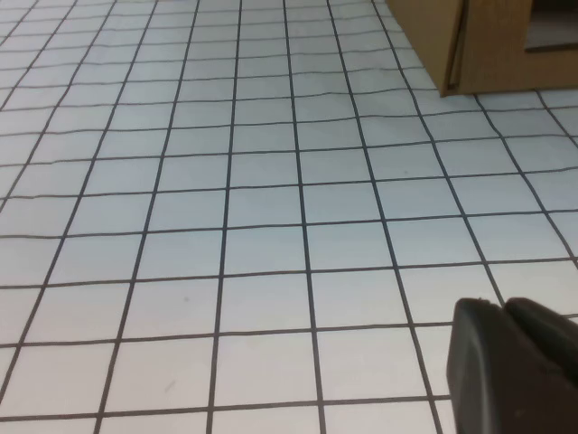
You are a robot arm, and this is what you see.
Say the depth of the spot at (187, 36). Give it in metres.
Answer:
About 0.529 metres.
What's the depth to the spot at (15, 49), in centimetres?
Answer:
About 52.2 centimetres.
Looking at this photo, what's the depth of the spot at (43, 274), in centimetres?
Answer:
About 30.0 centimetres.
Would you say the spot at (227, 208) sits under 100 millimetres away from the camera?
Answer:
No.
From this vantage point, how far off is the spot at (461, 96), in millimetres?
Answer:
About 423 millimetres.
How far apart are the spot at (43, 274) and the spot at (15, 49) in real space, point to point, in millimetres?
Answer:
About 319 millimetres.
